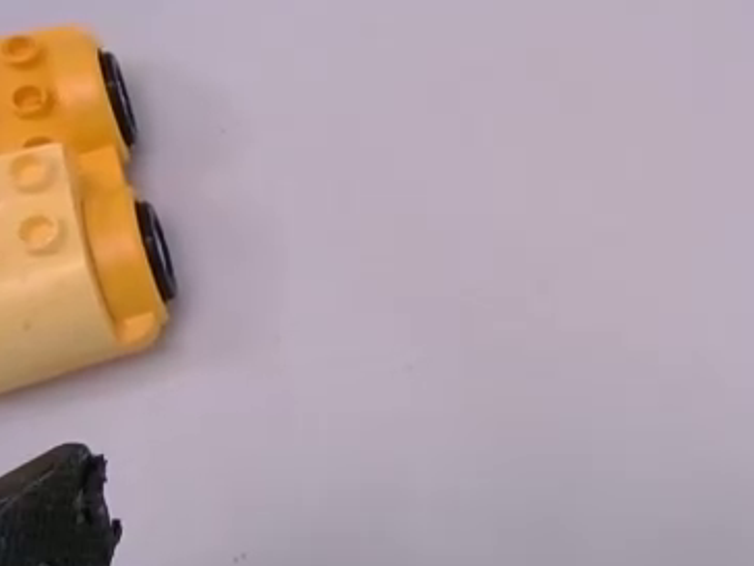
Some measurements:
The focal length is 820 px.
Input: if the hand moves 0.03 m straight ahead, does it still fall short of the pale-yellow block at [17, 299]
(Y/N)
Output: Y
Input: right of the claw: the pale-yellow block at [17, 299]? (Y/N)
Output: N
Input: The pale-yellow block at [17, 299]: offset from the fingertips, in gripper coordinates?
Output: left by 0.106 m, down by 0.026 m, forward by 0.078 m
